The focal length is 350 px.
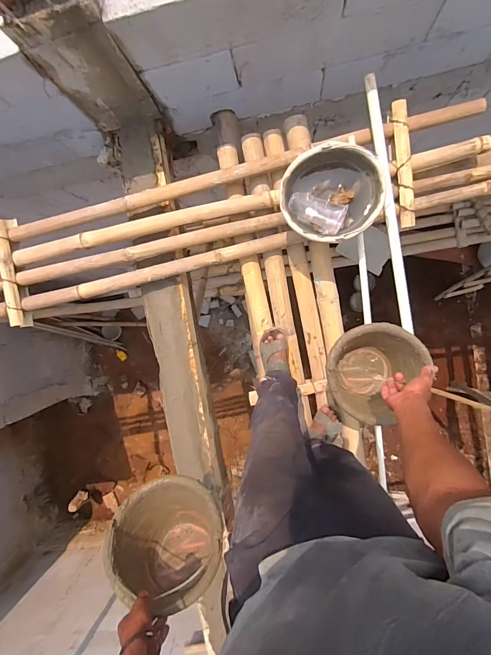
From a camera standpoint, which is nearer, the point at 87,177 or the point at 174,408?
the point at 174,408

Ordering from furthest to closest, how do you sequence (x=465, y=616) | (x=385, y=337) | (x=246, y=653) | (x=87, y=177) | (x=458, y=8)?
(x=87, y=177) → (x=458, y=8) → (x=385, y=337) → (x=246, y=653) → (x=465, y=616)

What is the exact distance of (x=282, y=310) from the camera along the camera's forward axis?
1.322 metres

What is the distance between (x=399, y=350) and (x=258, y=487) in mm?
510

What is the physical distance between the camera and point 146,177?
1327 millimetres

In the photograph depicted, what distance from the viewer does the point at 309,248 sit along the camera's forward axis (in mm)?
1309

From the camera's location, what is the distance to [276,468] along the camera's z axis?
0.684 metres

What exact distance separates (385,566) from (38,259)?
1.410 metres

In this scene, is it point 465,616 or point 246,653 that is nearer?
point 465,616

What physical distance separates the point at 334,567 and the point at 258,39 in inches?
49.06

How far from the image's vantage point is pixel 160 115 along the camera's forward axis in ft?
4.218

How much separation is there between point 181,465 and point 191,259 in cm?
79.8

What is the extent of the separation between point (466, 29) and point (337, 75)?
40.8 centimetres

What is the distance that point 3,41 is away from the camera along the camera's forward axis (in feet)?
3.131

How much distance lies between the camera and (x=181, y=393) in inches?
53.89

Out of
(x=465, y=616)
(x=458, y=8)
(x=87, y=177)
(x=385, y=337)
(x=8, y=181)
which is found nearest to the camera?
(x=465, y=616)

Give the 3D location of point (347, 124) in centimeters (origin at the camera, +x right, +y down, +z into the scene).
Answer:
(44.5, -88.4, 153.5)

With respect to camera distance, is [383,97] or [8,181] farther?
[8,181]

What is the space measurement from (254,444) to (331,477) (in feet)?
0.614

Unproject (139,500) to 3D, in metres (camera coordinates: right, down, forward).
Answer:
(-0.248, 0.405, 0.824)

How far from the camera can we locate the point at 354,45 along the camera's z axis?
1127mm

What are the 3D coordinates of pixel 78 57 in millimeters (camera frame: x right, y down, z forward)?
(-458, -742, 969)

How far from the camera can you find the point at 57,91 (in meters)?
1.059
